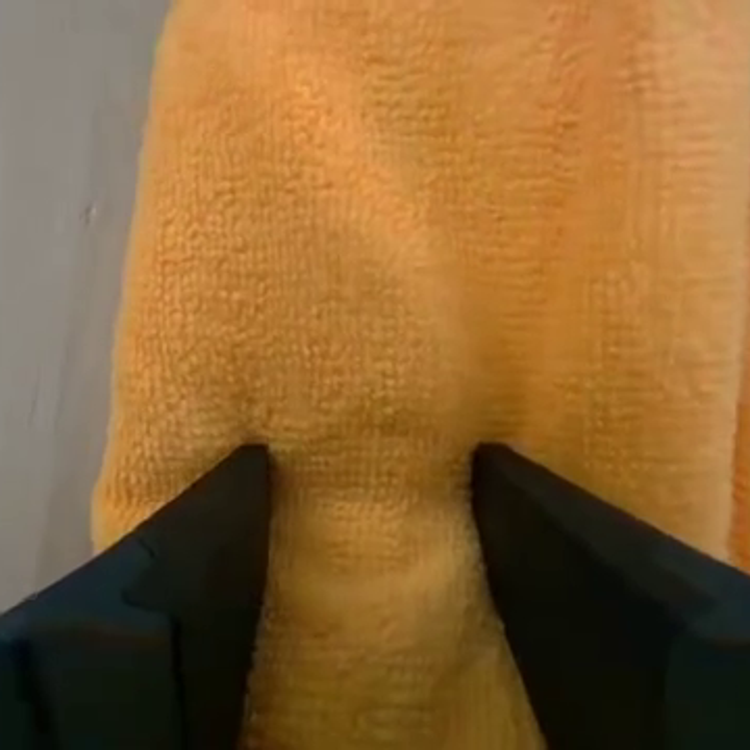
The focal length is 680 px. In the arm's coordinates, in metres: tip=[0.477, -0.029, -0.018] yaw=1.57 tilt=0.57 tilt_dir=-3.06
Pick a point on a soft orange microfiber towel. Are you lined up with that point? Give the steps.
Soft orange microfiber towel: at (438, 313)
Where the gripper would land: (363, 489)
Error right in the picture ≈ 0.011 m
Error up in the picture ≈ 0.025 m
Picture right, in the arm's axes = (cos(yaw), sin(yaw)) = (cos(1.57), sin(1.57)) = (0.001, 1.000)
Picture up, in the arm's axes = (-sin(yaw), cos(yaw)) = (-1.000, 0.001)
Move = error right × picture right + error up × picture up = 0.011 × (0.001, 1.000) + 0.025 × (-1.000, 0.001) = (-0.025, 0.011) m
Target = tip + move = (0.477, -0.029) + (-0.025, 0.011) = (0.452, -0.018) m
Length of the move = √((-0.025)² + 0.011²) = 0.027 m
Lined up (within 0.02 m)? 0.027 ≥ 0.02, so no
